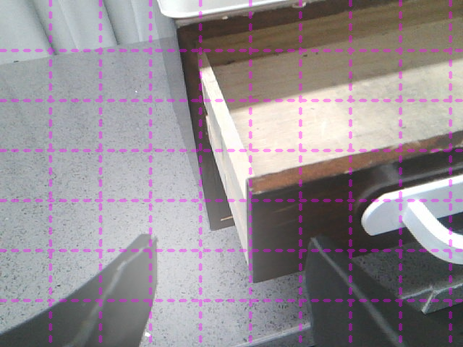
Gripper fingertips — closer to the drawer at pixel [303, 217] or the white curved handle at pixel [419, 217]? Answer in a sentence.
In the comparison of the drawer at pixel [303, 217] and the white curved handle at pixel [419, 217], the gripper's nearest is the drawer.
